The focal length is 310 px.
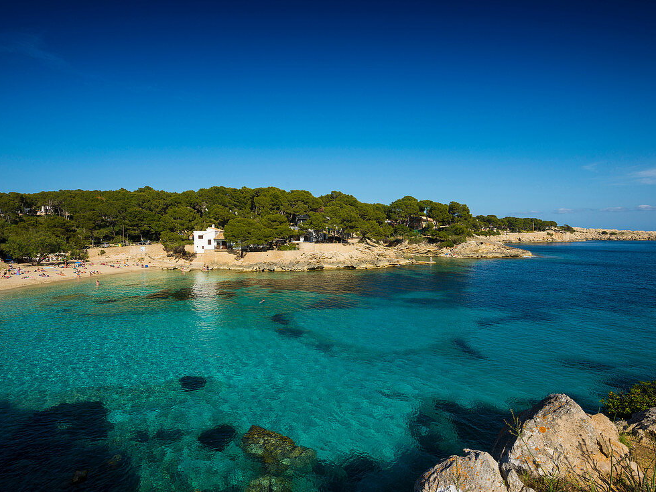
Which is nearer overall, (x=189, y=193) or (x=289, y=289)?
(x=289, y=289)

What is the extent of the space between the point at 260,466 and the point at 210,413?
4.03m

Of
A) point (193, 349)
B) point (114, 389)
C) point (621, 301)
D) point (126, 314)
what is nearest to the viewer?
point (114, 389)

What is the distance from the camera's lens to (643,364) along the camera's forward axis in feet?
60.4

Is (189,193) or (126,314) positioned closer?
(126,314)

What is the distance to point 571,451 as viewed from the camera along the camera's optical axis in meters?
6.45

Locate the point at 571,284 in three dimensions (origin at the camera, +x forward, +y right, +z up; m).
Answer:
(43.58, 32.70, -5.22)

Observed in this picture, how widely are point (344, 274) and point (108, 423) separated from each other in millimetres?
39594

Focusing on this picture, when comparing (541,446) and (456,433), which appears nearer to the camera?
(541,446)

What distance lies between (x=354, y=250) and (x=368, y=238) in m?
13.1

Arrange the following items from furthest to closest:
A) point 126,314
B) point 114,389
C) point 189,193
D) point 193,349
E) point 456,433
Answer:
point 189,193
point 126,314
point 193,349
point 114,389
point 456,433

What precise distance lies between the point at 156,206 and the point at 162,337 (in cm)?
5604

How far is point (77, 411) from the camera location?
41.4ft

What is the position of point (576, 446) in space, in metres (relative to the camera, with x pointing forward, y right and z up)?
(6.54, 5.00, -4.05)

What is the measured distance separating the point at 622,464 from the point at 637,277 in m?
60.5

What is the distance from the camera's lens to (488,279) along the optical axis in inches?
1841

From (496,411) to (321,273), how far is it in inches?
1526

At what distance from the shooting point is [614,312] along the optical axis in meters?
29.6

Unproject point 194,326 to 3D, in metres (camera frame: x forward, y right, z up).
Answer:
(23.82, -10.56, -6.38)

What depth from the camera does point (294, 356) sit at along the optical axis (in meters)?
19.0

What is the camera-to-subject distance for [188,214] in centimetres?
5864

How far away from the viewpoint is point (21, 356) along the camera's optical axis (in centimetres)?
1748

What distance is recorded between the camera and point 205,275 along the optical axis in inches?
1860
